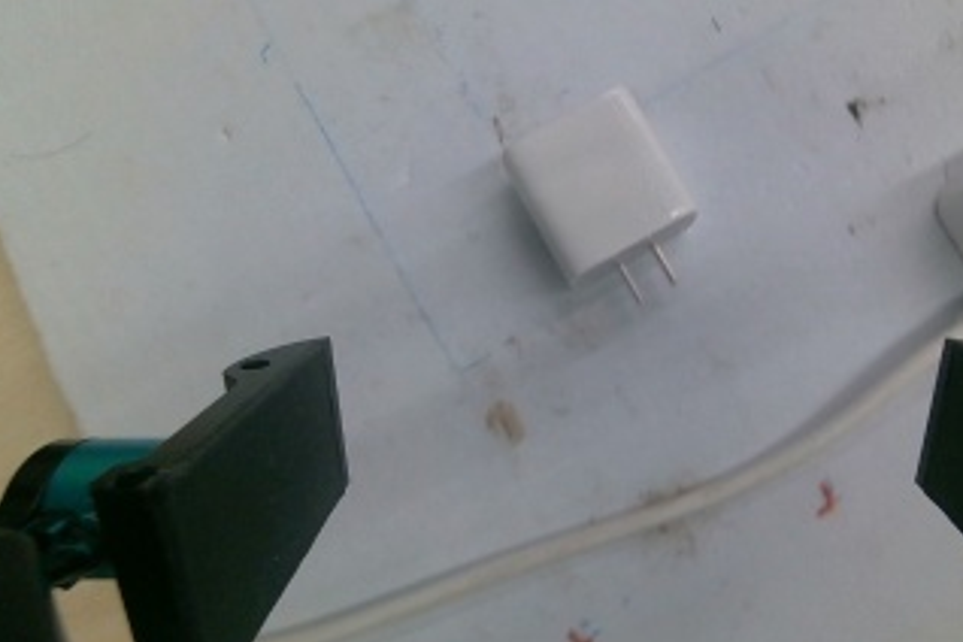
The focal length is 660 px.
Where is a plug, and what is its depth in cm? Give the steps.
Position in the image: (601, 186)
Opposite edges: (544, 238), (674, 167)
Size in pixels = √((674 − 544)² + (238 − 167)²) = 148 px
Physical size ≈ 4.7 cm
Distance from the camera = focal length × physical size / size in pixels = 660 × 4.7 / 148 = 21.0 cm
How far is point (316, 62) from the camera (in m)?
0.246
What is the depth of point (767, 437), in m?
0.223
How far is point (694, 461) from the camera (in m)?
0.224
